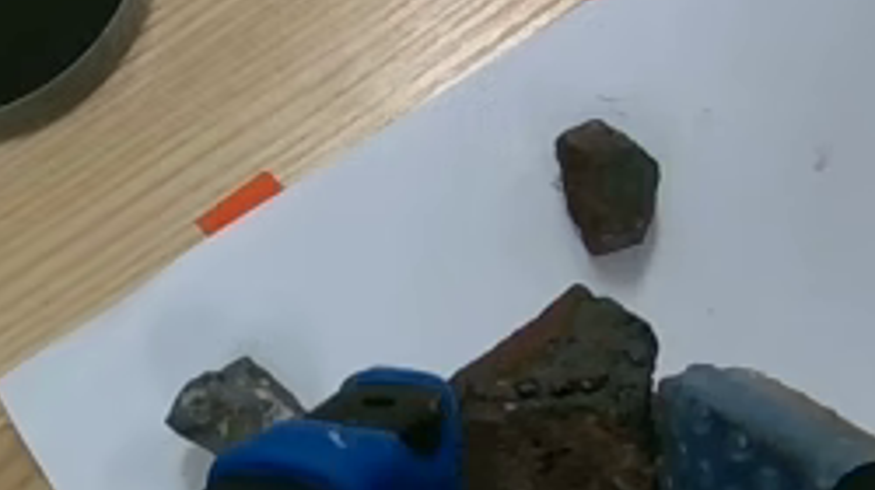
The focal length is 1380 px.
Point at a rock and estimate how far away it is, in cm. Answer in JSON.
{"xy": [607, 166], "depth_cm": 27.9}
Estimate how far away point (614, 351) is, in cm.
15.0
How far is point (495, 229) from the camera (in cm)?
29.6
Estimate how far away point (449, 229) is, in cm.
29.7
